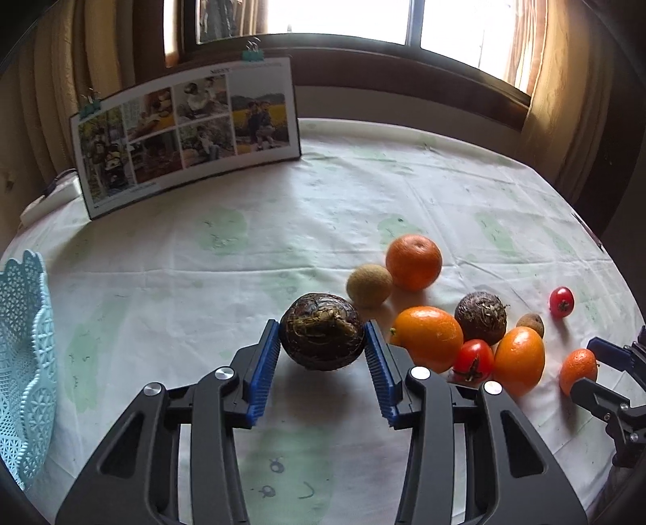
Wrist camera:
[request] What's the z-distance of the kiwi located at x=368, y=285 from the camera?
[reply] Approximately 14.3 cm
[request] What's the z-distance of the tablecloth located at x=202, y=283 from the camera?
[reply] Approximately 15.8 cm
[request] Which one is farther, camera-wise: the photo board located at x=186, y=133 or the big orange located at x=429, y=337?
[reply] The photo board
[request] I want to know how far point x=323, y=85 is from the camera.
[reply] Approximately 53.0 cm
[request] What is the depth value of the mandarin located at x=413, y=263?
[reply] Approximately 14.7 cm
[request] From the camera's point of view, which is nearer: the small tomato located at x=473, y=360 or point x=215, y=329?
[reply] The small tomato located at x=473, y=360
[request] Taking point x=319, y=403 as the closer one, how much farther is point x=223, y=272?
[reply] Approximately 5.5 cm
